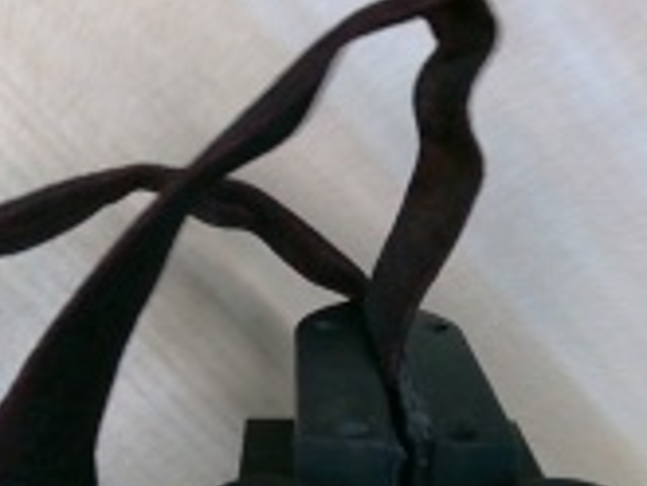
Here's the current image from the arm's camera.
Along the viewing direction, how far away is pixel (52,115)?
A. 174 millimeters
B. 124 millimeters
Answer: B
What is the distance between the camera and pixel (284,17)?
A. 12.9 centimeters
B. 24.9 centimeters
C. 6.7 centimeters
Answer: A
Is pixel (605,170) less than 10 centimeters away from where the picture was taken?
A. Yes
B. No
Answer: B
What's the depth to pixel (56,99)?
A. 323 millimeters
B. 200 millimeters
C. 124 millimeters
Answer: C
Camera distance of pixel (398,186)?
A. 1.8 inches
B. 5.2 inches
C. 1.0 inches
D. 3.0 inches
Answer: B
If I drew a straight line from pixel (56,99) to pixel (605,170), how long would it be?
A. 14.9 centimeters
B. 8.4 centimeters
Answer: B
